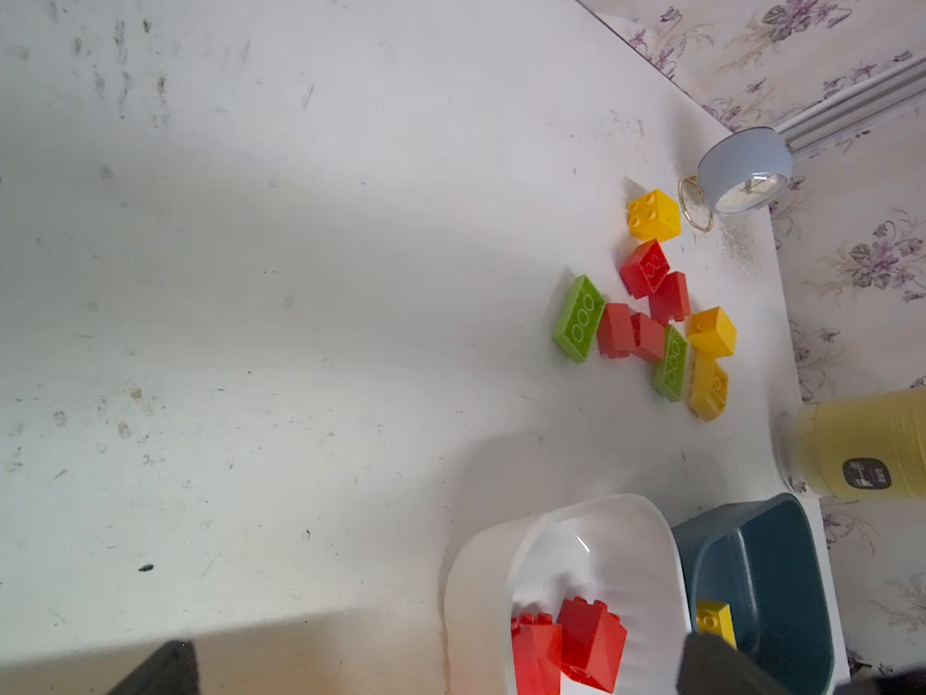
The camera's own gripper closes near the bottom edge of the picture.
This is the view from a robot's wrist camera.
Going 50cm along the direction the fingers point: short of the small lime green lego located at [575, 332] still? No
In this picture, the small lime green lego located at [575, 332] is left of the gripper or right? Right
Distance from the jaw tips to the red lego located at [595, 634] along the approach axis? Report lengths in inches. 6.0in
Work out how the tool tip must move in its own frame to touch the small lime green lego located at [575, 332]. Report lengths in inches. Right 4.3in; down 2.3in; forward 12.1in
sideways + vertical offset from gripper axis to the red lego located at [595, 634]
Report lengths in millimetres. Right 98mm; down 188mm
